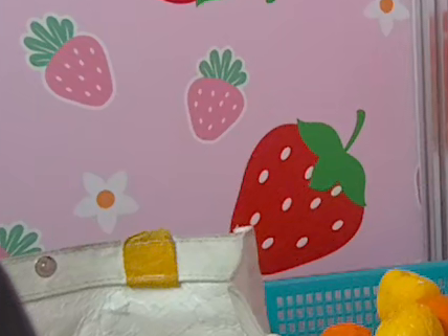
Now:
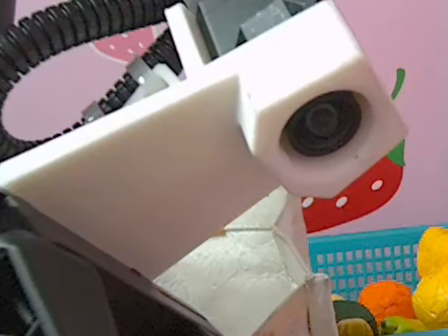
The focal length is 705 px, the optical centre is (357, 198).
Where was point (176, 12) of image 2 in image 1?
moved
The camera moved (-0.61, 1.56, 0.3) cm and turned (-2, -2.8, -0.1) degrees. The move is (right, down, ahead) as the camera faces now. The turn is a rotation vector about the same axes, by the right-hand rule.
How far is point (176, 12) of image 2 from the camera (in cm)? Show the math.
Same point in image 1: it moved, so can't triangulate
Depth by eye ~ 15.9 cm
